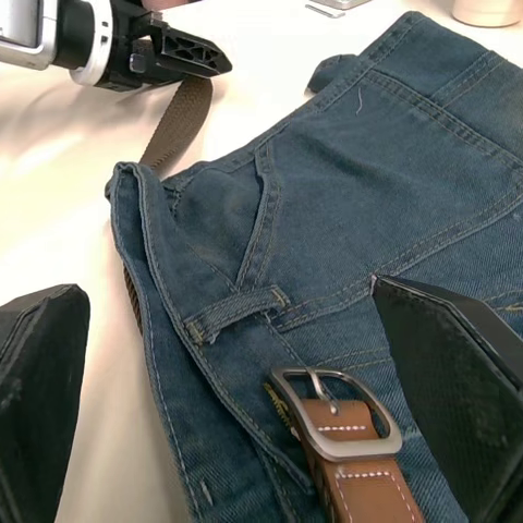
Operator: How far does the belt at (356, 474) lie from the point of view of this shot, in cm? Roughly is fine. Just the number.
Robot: 14
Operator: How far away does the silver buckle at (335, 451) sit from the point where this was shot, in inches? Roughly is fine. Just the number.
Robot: 5
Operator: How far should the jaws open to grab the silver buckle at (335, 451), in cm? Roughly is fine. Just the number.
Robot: 5
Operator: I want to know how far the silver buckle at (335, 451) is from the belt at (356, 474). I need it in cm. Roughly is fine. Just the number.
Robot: 1
